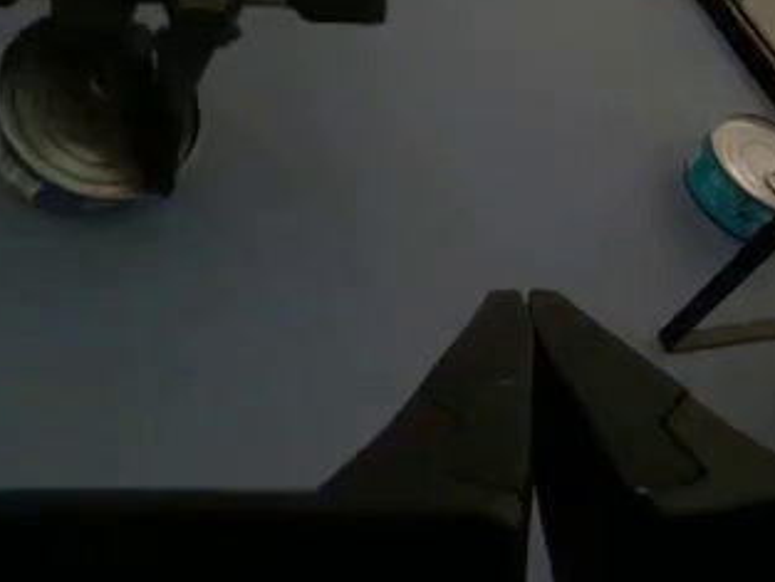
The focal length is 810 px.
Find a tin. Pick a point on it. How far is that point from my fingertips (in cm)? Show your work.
Where the fingertips would meet: pixel (519, 321), depth ≈ 10.9 cm
Tin: pixel (58, 152), depth ≈ 33.9 cm
Ahead = object depth - fingertip depth = 33.9 - 10.9 = 23.0 cm
Right of the fingertips ≈ -17.1 cm
Down from the fingertips ≈ -3.2 cm
Total distance = sqrt(ahead^2 + right^2 + down^2) = sqrt(23.0^2 + (-17.1)^2 + (-3.2)^2) = 28.8 cm
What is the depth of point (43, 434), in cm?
29.3
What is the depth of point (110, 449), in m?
0.297
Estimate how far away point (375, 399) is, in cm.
34.2
